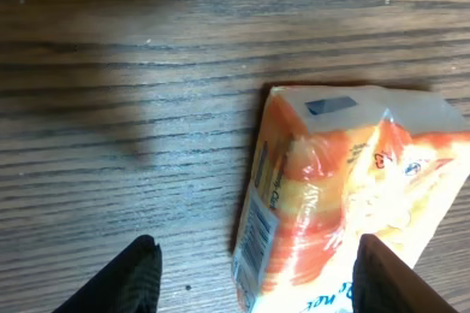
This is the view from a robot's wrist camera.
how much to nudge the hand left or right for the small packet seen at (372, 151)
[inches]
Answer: 1.1 inches to the right, roughly.
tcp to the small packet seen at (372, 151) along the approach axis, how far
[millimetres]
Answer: Still 8 millimetres.
